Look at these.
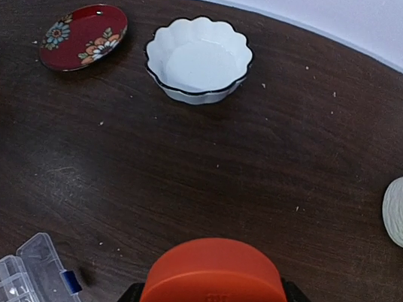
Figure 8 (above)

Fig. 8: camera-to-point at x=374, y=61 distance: 0.382 metres
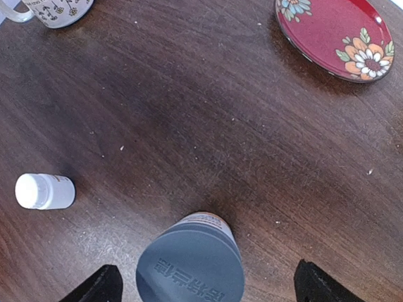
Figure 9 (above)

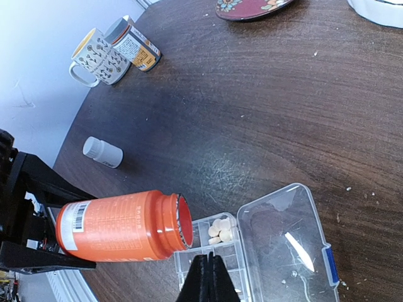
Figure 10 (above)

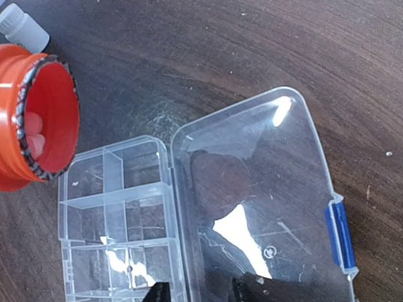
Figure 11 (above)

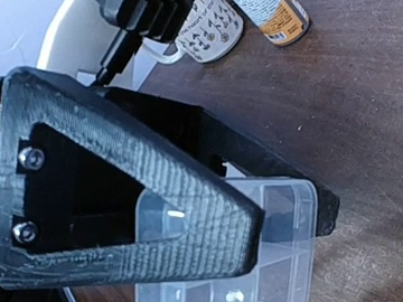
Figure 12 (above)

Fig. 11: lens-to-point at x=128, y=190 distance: 0.132 metres
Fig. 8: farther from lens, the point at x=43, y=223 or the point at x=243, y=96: the point at x=243, y=96
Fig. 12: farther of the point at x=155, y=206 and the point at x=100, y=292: the point at x=100, y=292
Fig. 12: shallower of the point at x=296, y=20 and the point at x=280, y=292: the point at x=280, y=292
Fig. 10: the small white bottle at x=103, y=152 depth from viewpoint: 0.289 metres
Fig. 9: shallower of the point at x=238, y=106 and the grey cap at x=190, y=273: the grey cap at x=190, y=273
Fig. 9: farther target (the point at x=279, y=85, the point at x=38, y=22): the point at x=38, y=22
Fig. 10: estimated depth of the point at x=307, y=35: 0.217 metres
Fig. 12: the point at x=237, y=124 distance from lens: 0.393 metres
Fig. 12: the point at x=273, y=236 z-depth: 0.111 metres
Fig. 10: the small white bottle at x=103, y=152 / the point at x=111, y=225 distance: 0.192 metres
